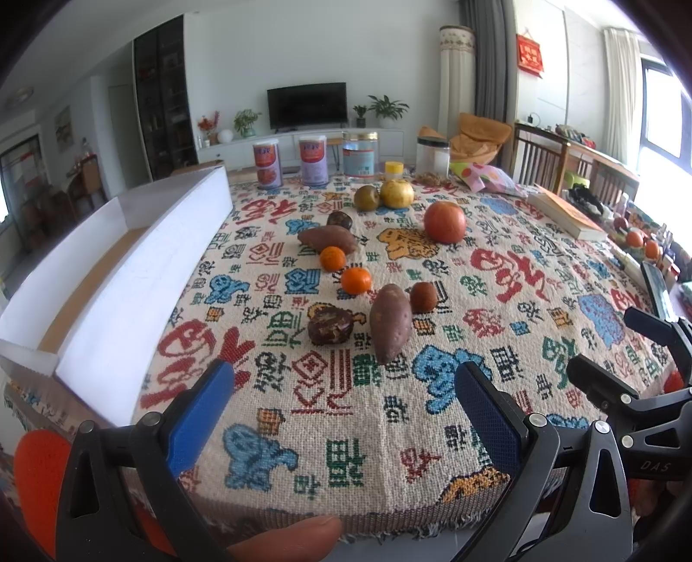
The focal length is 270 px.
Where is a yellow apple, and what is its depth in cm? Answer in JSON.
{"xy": [397, 193], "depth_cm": 44.4}
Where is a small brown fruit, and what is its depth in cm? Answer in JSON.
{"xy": [423, 296], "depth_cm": 25.2}
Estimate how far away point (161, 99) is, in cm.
201.0
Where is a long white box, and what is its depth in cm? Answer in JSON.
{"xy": [130, 277], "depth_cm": 19.8}
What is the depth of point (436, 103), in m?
2.333
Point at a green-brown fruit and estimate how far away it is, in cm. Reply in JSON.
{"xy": [366, 198], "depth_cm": 44.6}
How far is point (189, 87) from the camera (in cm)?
198.7
